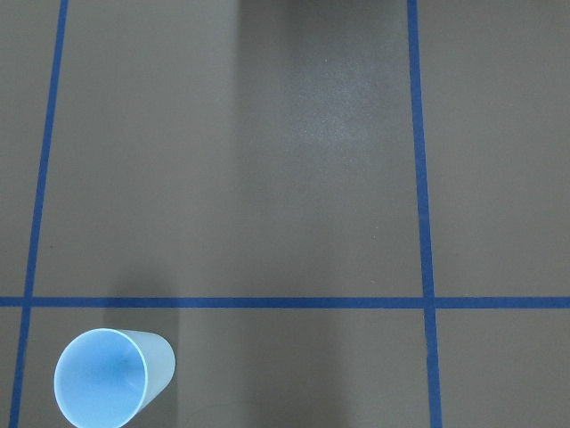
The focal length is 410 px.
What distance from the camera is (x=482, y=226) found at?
1.254ft

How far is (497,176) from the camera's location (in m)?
0.388

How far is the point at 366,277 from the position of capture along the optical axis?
38.6 cm

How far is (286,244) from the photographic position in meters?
0.401

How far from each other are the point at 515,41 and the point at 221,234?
13.83 inches

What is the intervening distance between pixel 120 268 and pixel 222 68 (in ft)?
0.775

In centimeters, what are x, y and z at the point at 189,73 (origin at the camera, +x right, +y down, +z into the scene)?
(-10.4, -15.1, 44.7)

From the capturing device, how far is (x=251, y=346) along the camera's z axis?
388mm

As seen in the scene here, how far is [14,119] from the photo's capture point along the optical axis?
1.527ft

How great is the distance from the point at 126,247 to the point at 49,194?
110 millimetres

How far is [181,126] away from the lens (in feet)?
1.434

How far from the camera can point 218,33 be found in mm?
451

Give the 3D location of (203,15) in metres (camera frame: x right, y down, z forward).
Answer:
(-0.091, -0.219, 0.457)

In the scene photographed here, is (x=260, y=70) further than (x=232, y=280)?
Yes

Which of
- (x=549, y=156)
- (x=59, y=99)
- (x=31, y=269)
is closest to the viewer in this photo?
(x=549, y=156)

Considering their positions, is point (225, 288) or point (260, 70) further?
point (260, 70)

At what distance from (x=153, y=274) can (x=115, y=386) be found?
10.8 centimetres

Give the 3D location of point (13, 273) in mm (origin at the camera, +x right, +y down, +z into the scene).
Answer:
(-286, 64, 432)

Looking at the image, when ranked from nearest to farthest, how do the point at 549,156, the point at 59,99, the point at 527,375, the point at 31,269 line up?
the point at 527,375 < the point at 549,156 < the point at 31,269 < the point at 59,99

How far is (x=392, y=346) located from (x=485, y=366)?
0.082m

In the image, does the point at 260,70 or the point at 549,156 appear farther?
the point at 260,70

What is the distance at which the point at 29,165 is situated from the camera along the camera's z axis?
0.452 meters

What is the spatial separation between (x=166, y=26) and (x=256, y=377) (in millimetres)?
385
